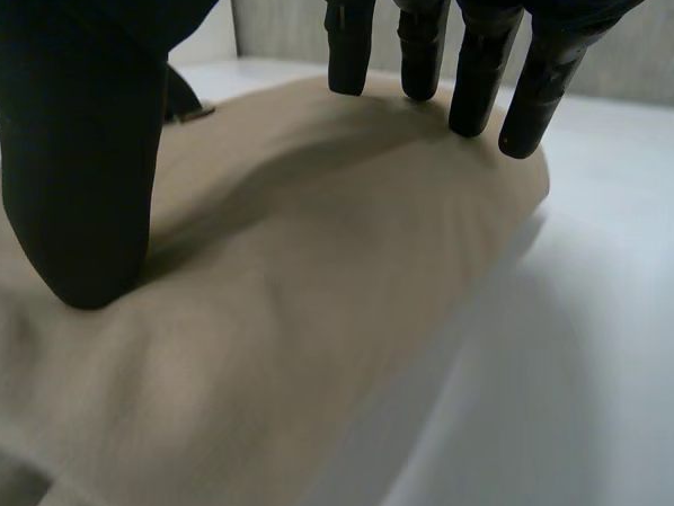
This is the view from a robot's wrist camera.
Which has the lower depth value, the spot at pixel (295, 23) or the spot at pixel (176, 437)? spot at pixel (176, 437)
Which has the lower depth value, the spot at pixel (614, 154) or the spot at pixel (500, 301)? spot at pixel (500, 301)
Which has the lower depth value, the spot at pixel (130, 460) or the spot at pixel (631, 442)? spot at pixel (130, 460)
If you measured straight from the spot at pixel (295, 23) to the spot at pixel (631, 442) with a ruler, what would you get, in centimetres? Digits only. 76.6
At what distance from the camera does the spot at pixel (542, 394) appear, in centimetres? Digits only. 13.8
